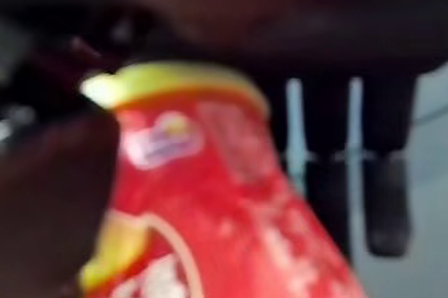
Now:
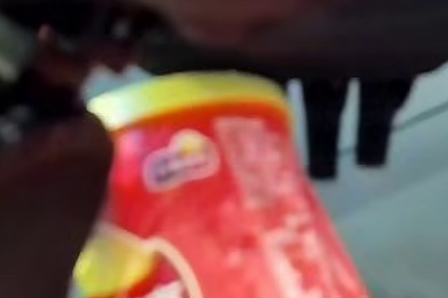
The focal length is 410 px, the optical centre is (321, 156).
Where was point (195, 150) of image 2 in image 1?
moved
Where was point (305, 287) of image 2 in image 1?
moved
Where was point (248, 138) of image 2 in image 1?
moved
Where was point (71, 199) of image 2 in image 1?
on the gripper
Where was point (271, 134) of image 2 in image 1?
moved
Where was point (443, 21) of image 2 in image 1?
on the gripper
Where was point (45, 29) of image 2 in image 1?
on the gripper
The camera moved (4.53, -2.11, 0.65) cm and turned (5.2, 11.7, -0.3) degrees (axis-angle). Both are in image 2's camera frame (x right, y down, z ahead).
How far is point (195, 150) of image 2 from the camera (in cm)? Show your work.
Same point in image 1: it moved, so can't triangulate
Depth ≈ 7.8 cm
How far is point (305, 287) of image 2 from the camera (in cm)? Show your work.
Same point in image 1: it moved, so can't triangulate
Depth ≈ 8.4 cm
